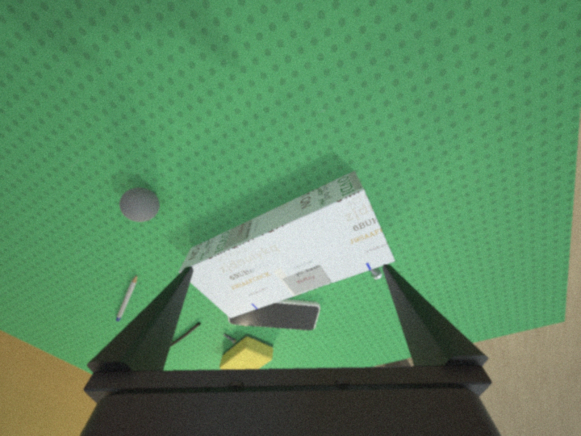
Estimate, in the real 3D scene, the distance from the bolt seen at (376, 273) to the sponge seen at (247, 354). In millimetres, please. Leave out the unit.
279

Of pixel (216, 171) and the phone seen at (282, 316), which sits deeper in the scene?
phone seen at (282, 316)

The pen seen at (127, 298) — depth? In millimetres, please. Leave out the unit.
402

